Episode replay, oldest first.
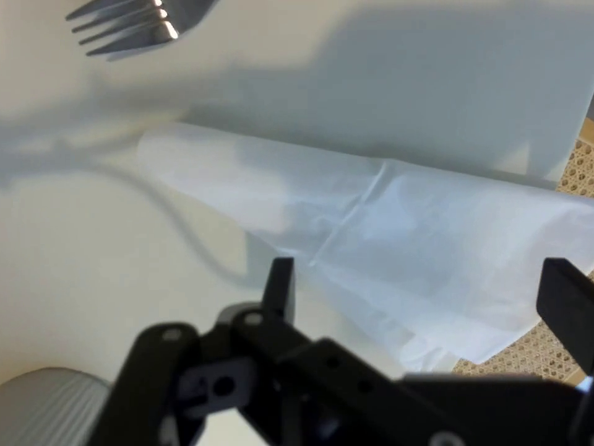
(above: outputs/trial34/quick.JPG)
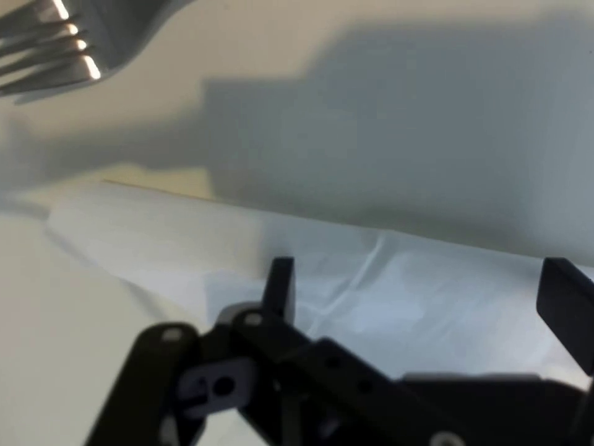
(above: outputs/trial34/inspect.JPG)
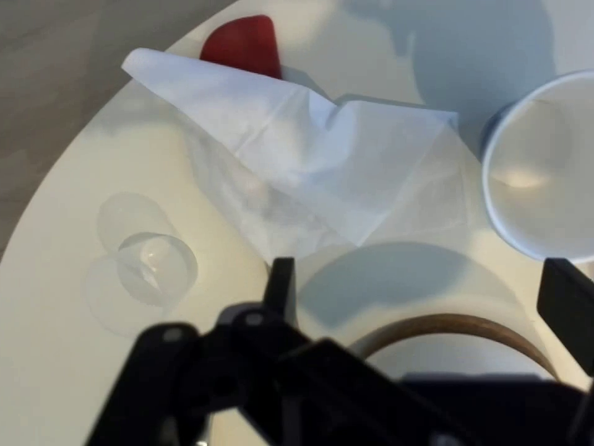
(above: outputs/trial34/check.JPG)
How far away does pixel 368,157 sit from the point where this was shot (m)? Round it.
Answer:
0.33
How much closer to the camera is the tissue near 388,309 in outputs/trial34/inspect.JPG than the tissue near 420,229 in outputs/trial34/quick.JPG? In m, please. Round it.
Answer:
0.05
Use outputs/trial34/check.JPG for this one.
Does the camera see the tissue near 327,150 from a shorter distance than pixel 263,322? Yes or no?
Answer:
No
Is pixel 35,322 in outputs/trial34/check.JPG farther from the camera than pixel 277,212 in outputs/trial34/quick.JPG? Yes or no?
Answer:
Yes
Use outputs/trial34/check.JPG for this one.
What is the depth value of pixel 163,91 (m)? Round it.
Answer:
0.32
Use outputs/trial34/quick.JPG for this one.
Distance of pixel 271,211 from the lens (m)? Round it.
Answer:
0.22
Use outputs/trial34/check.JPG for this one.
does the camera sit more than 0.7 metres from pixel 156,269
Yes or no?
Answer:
No
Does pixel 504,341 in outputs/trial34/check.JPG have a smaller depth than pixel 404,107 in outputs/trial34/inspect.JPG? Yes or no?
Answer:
No
